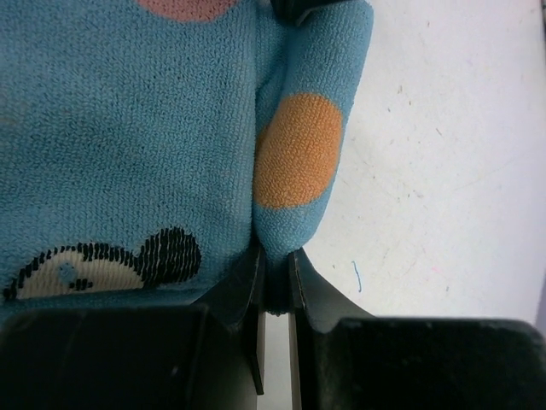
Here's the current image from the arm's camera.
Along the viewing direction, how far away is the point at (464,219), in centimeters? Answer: Looks like 32.5 cm.
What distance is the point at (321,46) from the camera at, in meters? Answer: Estimated at 0.133 m.
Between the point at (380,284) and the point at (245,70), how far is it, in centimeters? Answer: 17.7 cm or so.
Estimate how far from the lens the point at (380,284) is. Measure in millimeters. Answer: The point at (380,284) sits about 243 mm away.
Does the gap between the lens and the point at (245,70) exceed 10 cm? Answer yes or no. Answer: Yes.
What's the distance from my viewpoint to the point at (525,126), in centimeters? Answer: Close to 42.2 cm.
